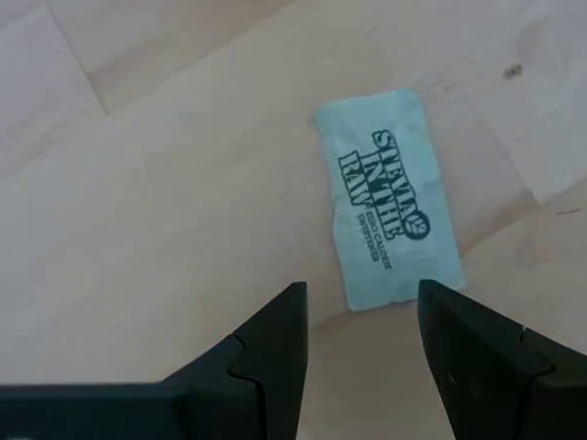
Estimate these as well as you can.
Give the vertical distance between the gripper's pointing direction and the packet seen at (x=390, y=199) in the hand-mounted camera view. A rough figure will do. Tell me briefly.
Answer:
2 centimetres up.
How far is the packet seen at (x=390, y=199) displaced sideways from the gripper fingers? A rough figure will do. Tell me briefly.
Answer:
Probably 1 centimetre to the right.
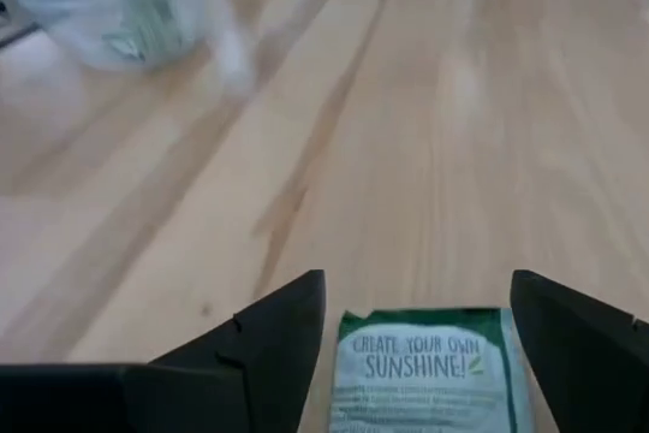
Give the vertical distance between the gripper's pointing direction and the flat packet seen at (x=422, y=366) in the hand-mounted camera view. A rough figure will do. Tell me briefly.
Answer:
2 centimetres down.
